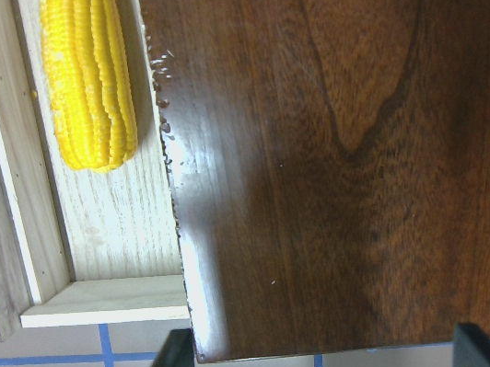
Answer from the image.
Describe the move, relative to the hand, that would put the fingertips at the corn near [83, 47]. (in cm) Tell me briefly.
Go 13.9 centimetres to the left, 12.9 centimetres up and 11.8 centimetres forward.
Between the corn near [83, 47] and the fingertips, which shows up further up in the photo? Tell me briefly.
The corn near [83, 47] is further up in the photo.
